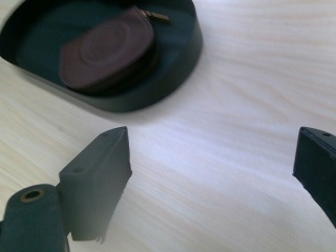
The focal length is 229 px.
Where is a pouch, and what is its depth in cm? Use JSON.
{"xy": [106, 49], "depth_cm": 22.5}
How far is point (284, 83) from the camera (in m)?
0.195
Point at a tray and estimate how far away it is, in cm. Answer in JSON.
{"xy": [143, 99], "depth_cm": 20.7}
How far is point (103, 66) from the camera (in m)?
0.217
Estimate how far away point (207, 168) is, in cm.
18.0
